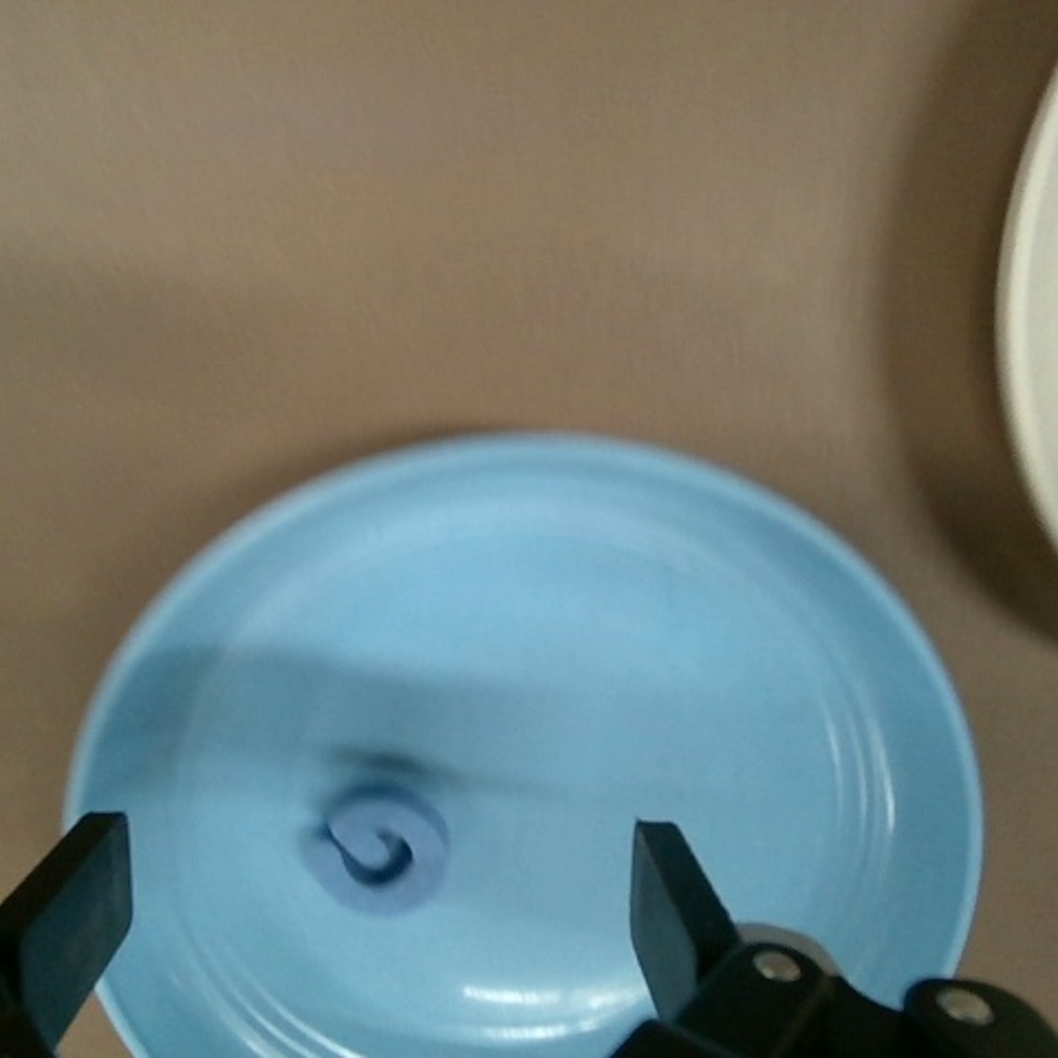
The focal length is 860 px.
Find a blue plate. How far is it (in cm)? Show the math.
Location: (521, 644)
Endpoints: (80, 746), (970, 746)
Apparent span = 970 - 80 = 890 px
True span ≈ 18.2 cm
Depth = focal length × true span / apparent span = 860 × 18.2 / 890 = 17.6 cm
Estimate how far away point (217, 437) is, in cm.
18.5
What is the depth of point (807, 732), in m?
0.193
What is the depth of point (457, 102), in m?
0.169
